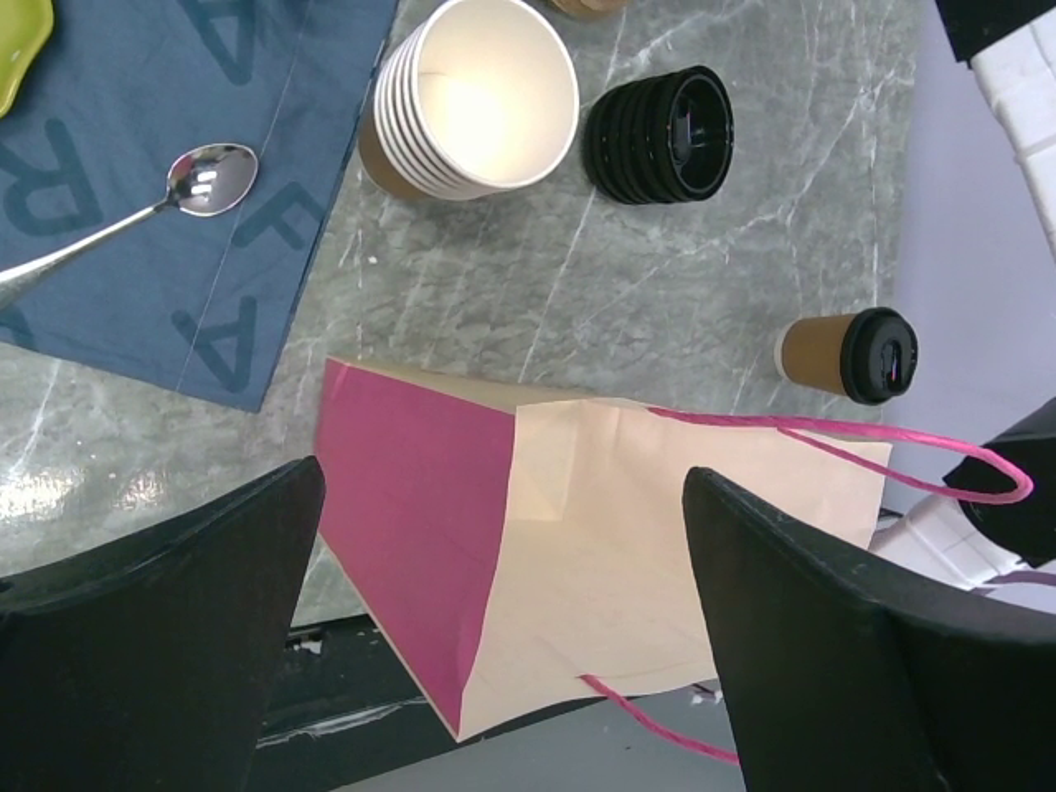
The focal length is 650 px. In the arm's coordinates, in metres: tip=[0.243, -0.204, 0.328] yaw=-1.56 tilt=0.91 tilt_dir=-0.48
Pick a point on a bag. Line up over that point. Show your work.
Bag: pixel (504, 527)
Where the gripper would land: (271, 379)
Error right in the image ≈ 0.027 m
Error up in the image ≈ -0.028 m
Image right, in the arm's axes = (cos(yaw), sin(yaw)) = (cos(-1.56), sin(-1.56)) = (0.011, -1.000)
Image up, in the arm's axes = (-sin(yaw), cos(yaw)) = (1.000, 0.011)
Move = error right * image right + error up * image up = 0.027 * (0.011, -1.000) + (-0.028) * (1.000, 0.011) = (-0.028, -0.027) m
New position = tip + move = (0.243, -0.204) + (-0.028, -0.027) = (0.215, -0.231) m
Distance to move = sqrt((-0.028)^2 + (-0.027)^2) = 0.039 m
Lined up before the move (within 0.02 m)? 0.039 >= 0.02, so no
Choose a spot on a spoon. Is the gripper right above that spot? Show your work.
Spoon: pixel (210, 180)
Where the gripper would land: (271, 379)
Error right in the image ≈ -0.033 m
Error up in the image ≈ 0.118 m
Image right, in the arm's axes = (cos(yaw), sin(yaw)) = (cos(-1.56), sin(-1.56)) = (0.011, -1.000)
Image up, in the arm's axes = (-sin(yaw), cos(yaw)) = (1.000, 0.011)
Move = error right * image right + error up * image up = -0.033 * (0.011, -1.000) + 0.118 * (1.000, 0.011) = (0.118, 0.034) m
New position = tip + move = (0.243, -0.204) + (0.118, 0.034) = (0.361, -0.170) m
Distance to move = sqrt(0.118^2 + 0.034^2) = 0.123 m
Lined up (within 0.02 m)? 0.123 >= 0.02, so no
